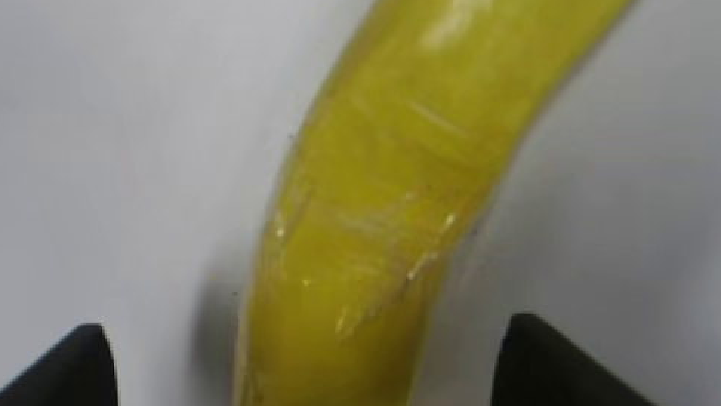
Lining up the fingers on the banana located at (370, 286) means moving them 1.3 centimeters to the right and 0.6 centimeters up.
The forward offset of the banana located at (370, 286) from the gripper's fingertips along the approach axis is 2.2 centimeters.
